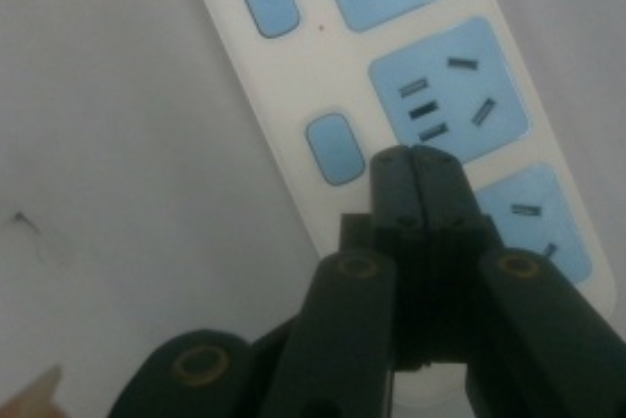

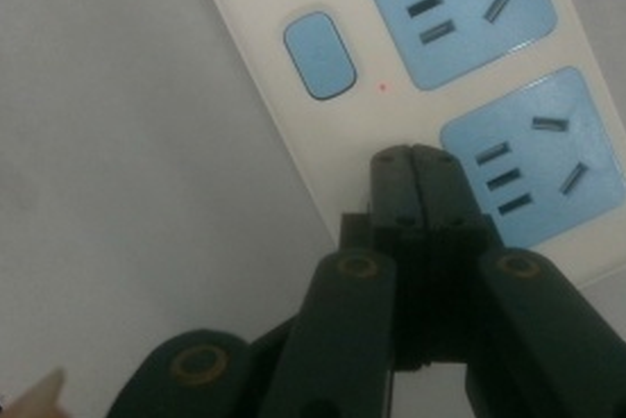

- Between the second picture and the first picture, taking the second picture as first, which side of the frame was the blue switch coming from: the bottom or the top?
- the top
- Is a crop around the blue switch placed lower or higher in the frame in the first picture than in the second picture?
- lower
